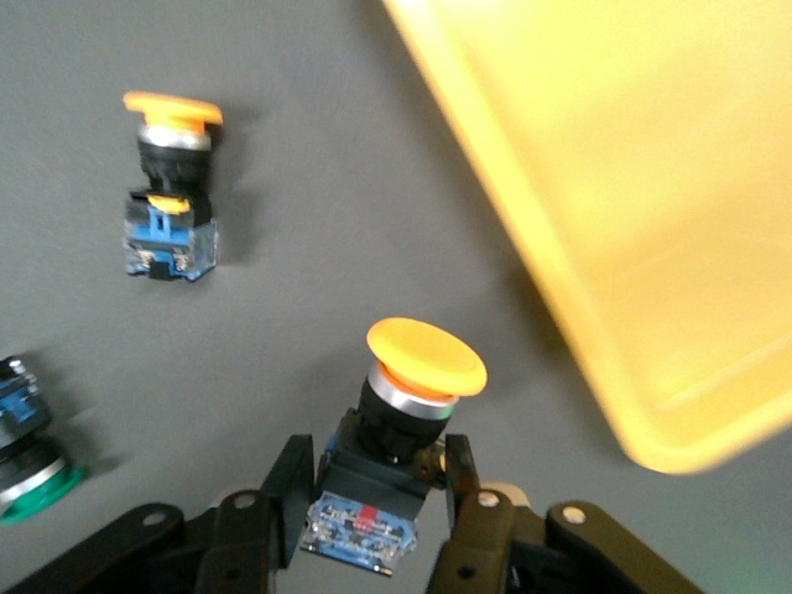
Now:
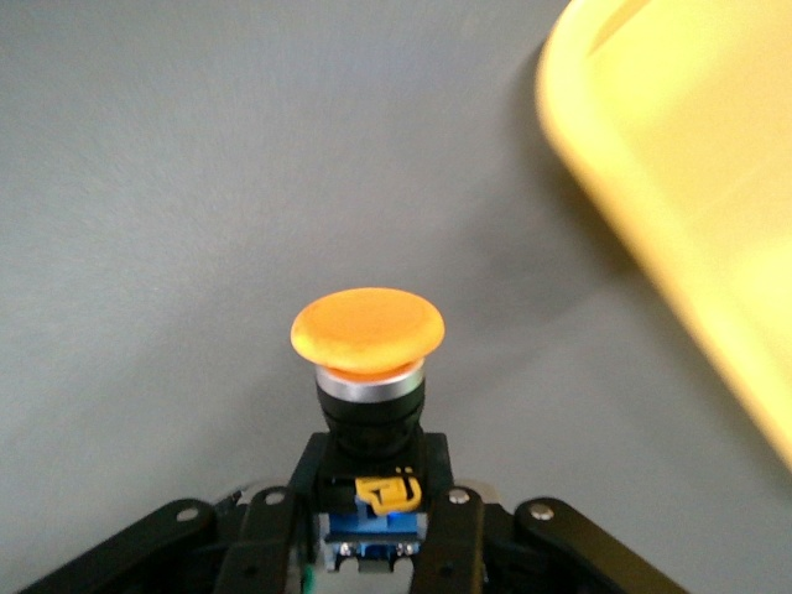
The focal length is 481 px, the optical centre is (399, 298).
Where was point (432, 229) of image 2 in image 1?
[264, 79]
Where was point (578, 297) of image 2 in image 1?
[407, 184]
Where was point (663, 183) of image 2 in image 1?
[493, 76]
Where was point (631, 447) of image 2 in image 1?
hidden
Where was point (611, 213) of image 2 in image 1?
[426, 67]
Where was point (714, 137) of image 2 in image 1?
[541, 40]
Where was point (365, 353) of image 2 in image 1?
moved
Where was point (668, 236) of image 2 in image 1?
[480, 104]
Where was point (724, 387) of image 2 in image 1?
[546, 314]
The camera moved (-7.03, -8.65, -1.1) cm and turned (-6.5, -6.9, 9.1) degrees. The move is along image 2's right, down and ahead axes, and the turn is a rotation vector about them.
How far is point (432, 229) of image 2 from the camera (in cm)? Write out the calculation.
Match in image 1: (264, 79)
Lens distortion: small
Corrected for the turn = (264, 79) rotated by (6.5, 6.9, -9.1) degrees = (281, 38)
Shift in y = 38 - 229 = -191 px
Pixels from centre = 38 - 298 = -260 px
Depth = (focal length * move down - pixels from centre * move ahead) / shift = (481 * (-8.65) - (-260) * (-1.1)) / (-191) = (-4160.65 - 286) / (-191) = -4446.65 / (-191) = 23.3 cm
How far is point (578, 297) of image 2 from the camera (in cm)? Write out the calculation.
Match in image 1: (407, 184)
Lens distortion: small
Corrected for the turn = (407, 184) rotated by (6.5, 6.9, -9.1) degrees = (443, 119)
Shift in y = 119 - 297 = -178 px
Pixels from centre = 119 - 298 = -179 px
Depth = (focal length * move down - pixels from centre * move ahead) / shift = (481 * (-8.65) - (-179) * (-1.1)) / (-178) = (-4160.65 - 196.9) / (-178) = -4357.55 / (-178) = 24.5 cm
